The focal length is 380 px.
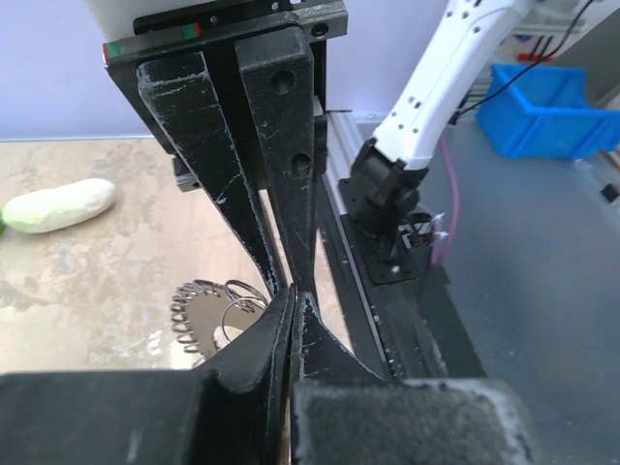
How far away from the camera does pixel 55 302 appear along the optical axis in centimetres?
44.0

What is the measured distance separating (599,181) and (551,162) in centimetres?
9.2

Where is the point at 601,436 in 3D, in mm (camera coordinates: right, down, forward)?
(322, 227, 423)

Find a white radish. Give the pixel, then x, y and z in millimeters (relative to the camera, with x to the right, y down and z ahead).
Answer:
(58,205), at (-327, -38, 474)

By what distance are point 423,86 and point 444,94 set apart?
24mm

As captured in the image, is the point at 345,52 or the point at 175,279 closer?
the point at 175,279

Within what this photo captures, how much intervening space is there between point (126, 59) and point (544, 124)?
0.72 meters

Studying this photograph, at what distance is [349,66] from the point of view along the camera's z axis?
68.0cm

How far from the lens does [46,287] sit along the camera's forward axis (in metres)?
0.45

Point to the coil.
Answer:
[194, 314]

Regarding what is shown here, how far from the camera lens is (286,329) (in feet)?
0.33

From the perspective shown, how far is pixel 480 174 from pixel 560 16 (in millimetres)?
856

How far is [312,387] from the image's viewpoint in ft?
0.11

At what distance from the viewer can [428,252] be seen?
556 mm

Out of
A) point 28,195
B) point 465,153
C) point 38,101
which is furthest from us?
point 465,153

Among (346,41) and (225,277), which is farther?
(346,41)

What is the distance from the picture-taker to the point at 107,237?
0.51 m

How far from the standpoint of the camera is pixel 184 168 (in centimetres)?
18.8

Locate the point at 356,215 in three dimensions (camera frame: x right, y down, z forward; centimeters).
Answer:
(6.0, -3.0, 56.7)
